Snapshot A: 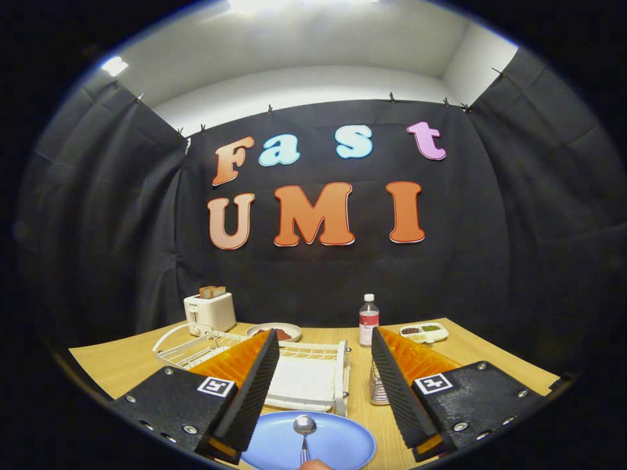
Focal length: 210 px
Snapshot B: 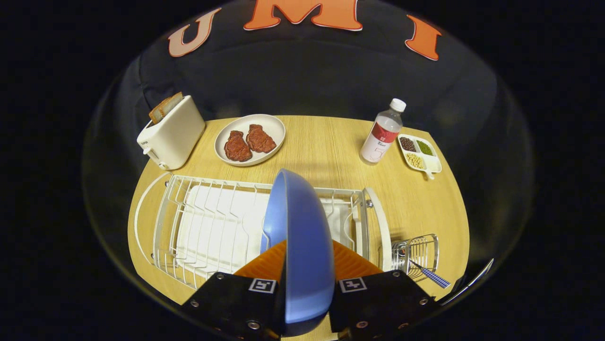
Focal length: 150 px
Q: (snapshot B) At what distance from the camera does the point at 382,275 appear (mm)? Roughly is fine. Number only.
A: 63
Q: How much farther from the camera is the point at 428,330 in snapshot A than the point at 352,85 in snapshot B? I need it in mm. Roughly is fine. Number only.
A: 152
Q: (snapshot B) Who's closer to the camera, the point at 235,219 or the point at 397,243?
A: point at 397,243
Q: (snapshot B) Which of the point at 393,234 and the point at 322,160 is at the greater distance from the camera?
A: point at 322,160
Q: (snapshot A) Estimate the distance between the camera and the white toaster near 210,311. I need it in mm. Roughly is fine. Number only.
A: 596
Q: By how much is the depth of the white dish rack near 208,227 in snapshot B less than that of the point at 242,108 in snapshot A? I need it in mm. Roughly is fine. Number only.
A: 943
